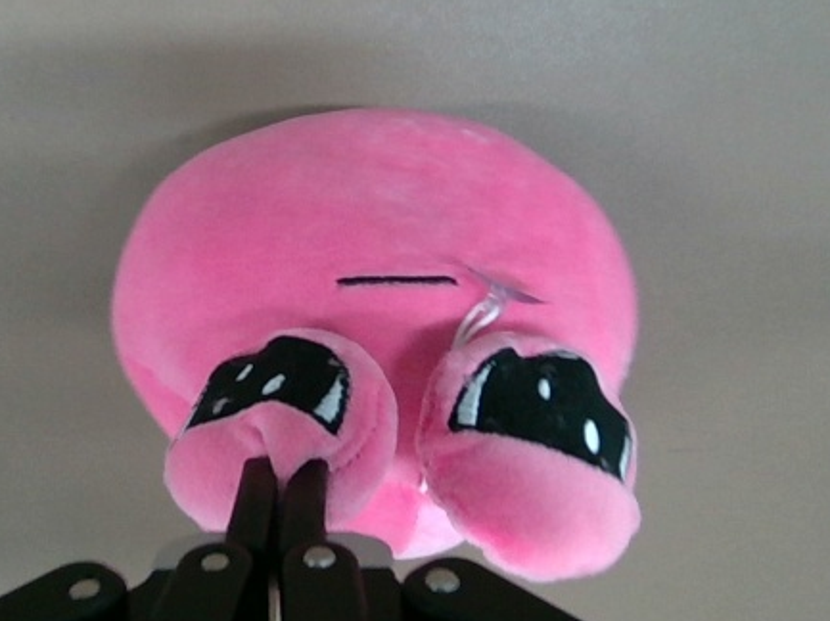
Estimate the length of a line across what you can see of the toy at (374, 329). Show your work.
True size ≈ 16.7 cm
Opposite edges: (116, 289), (627, 368)
Apparent size = √((627 − 116)² + (368 − 289)²) = 517 px
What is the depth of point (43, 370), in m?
0.370
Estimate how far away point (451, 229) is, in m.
0.216
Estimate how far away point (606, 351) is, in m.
0.215
